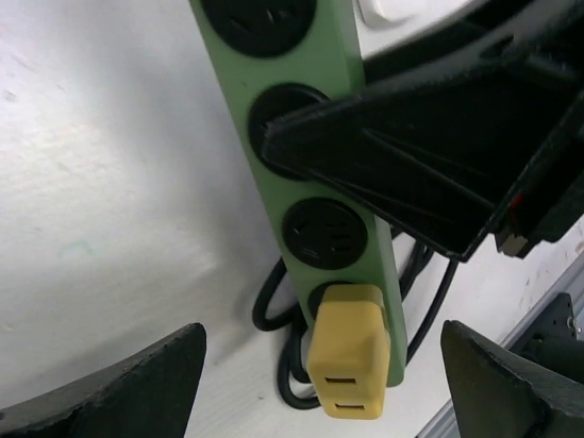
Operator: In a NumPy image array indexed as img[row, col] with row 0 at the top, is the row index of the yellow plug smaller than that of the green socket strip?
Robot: No.
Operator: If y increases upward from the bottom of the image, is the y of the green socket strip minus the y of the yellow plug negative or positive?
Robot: Positive.
